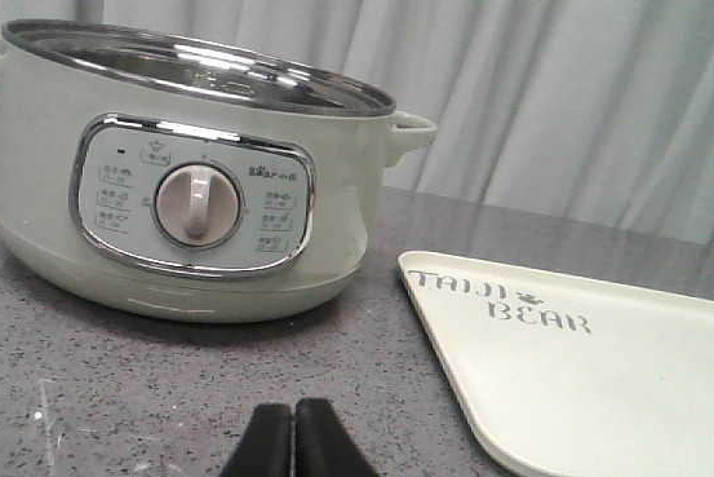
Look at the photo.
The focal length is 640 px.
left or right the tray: Right
